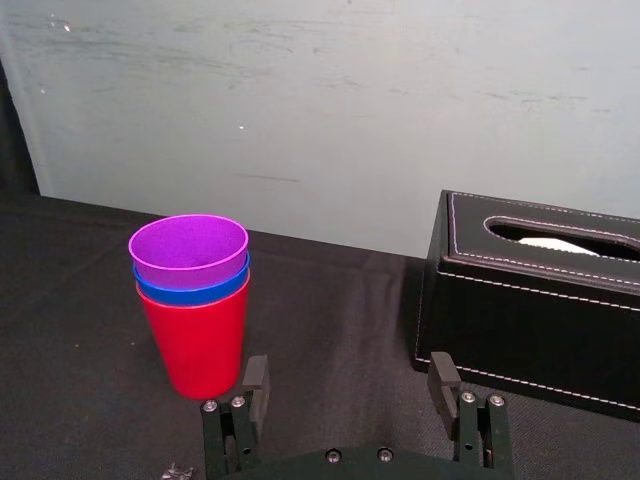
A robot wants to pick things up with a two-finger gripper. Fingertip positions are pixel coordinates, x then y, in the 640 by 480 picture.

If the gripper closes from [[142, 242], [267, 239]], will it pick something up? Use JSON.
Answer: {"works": false, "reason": "misses"}

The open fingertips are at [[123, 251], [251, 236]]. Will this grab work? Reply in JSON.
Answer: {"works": false, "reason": "misses"}

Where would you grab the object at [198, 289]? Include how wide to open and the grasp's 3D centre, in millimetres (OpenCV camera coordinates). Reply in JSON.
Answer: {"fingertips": [[116, 291], [265, 273]], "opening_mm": 85, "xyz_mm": [-76, 21, 233]}

